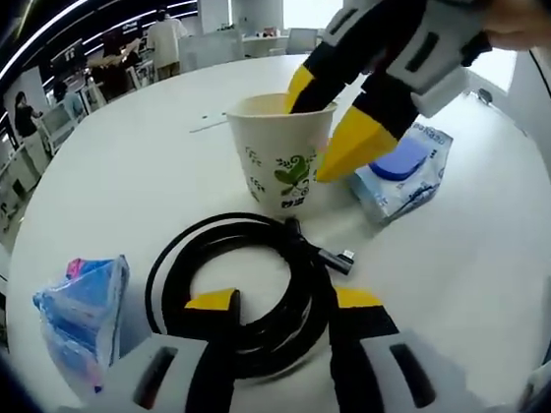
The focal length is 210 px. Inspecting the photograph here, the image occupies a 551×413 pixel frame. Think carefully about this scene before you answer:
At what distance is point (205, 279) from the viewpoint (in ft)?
0.43

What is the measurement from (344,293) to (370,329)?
2.9 centimetres

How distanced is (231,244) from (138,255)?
85mm

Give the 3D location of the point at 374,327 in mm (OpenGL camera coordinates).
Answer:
(39, -50, -66)

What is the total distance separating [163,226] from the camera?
0.16 metres

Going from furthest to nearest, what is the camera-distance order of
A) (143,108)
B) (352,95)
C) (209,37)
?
(209,37), (143,108), (352,95)

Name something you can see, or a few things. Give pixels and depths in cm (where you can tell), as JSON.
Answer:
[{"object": "coiled black cable", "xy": [243, 283]}, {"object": "paper cup", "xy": [282, 156], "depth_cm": 11.7}, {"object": "white tabletop", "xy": [140, 171], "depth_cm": 22.0}, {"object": "white power strip", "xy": [214, 120], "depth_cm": 29.4}, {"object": "crumpled blue bag", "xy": [81, 304]}]

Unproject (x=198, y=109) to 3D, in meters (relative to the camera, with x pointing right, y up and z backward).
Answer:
(-0.145, 0.177, -0.335)

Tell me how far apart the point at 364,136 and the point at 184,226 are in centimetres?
15.0

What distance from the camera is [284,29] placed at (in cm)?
306.1

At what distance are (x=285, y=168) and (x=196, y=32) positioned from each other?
5.91m

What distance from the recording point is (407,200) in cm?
15.9

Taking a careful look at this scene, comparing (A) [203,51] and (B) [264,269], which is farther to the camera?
(A) [203,51]

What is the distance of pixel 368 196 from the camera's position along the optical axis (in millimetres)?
154

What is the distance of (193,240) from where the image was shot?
13.9 cm

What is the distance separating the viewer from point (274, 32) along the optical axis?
8.259ft

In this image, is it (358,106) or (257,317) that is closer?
(358,106)

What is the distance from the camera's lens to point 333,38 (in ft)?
0.31
